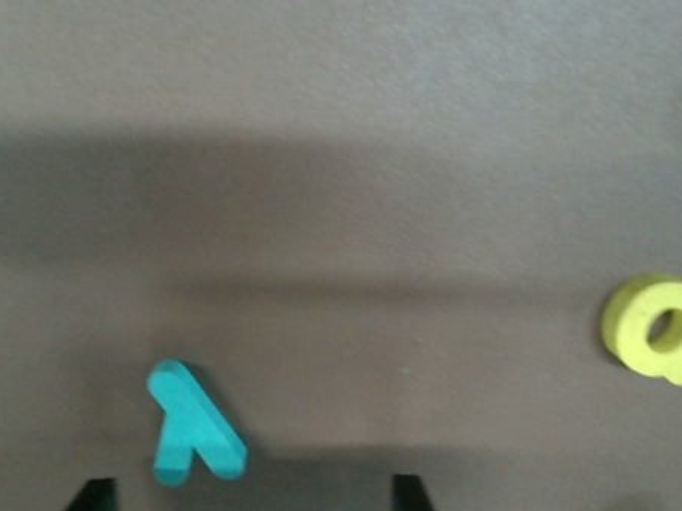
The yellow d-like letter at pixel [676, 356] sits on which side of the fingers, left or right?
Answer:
It's right for the yellow d-like letter at pixel [676, 356].
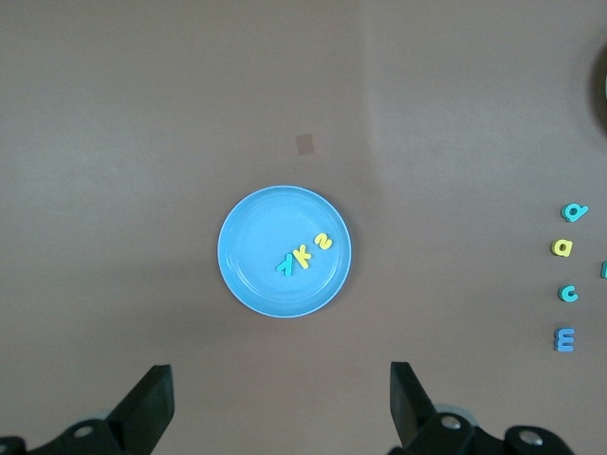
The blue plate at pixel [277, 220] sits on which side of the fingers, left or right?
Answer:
It's left for the blue plate at pixel [277, 220].
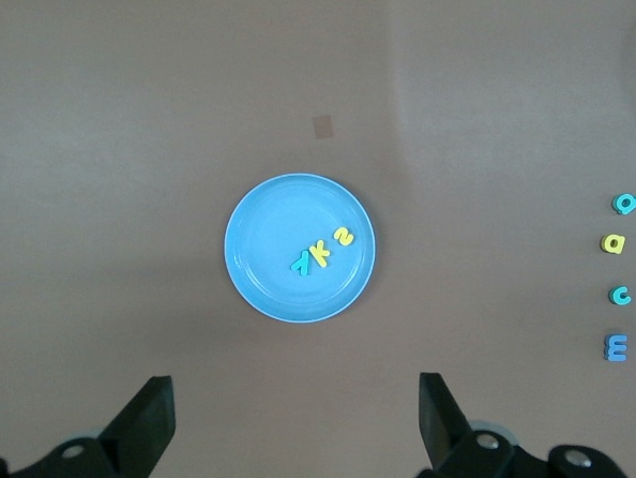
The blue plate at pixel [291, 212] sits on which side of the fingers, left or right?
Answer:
It's left for the blue plate at pixel [291, 212].
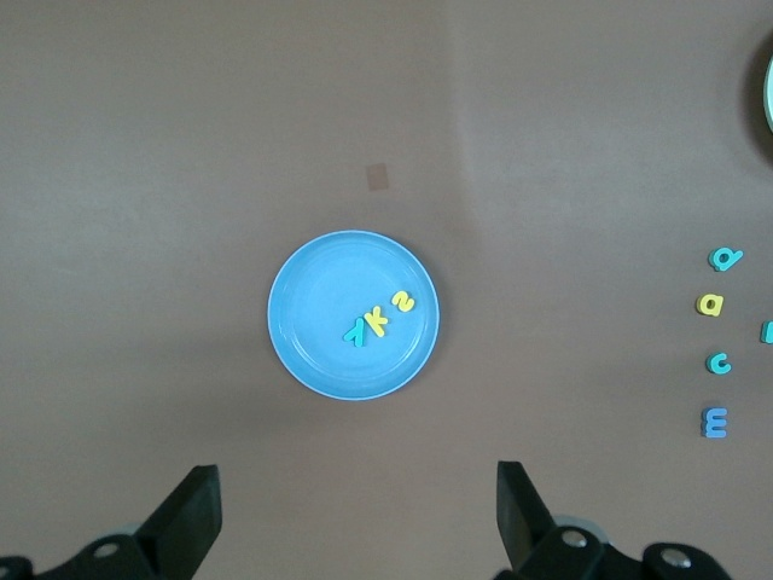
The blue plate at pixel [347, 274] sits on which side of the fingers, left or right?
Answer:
It's left for the blue plate at pixel [347, 274].
